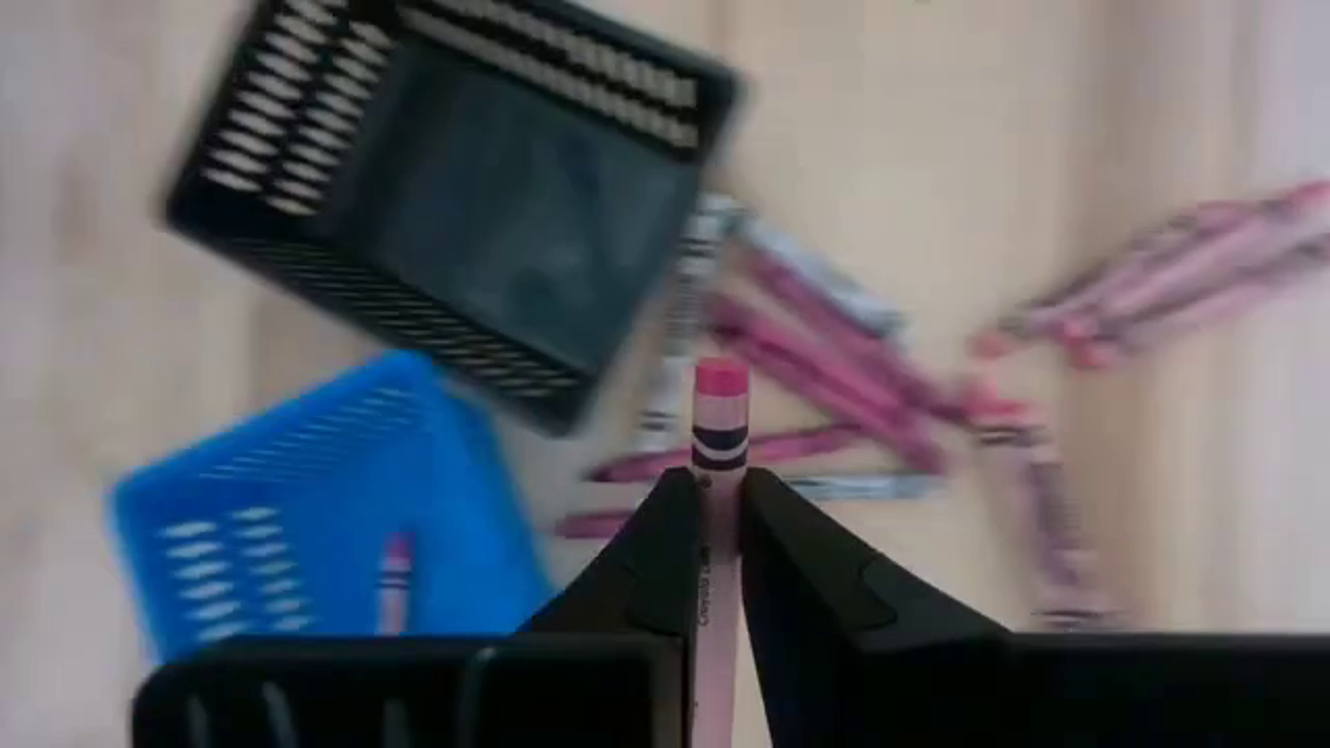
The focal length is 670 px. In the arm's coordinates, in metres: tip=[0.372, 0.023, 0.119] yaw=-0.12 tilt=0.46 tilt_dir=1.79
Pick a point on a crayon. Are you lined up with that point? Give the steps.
Crayon: at (720, 383)
Where the gripper would land: (755, 461)
Offset right in the picture ≈ 0.000 m
Offset up in the picture ≈ 0.017 m
Picture right, in the arm's axes = (cos(yaw), sin(yaw)) = (cos(-0.12), sin(-0.12)) = (0.993, -0.120)
Picture up, in the arm's axes = (-sin(yaw), cos(yaw)) = (0.120, 0.993)
Move = offset right × picture right + offset up × picture up = 0.000 × (0.993, -0.120) + 0.017 × (0.120, 0.993) = (0.002, 0.017) m
Goal = tip + move = (0.372, 0.023) + (0.002, 0.017) = (0.374, 0.040) m
Length of the move = √(0.002² + 0.017²) = 0.017 m
Lined up (within 0.02 m)? 0.017 < 0.02, so yes
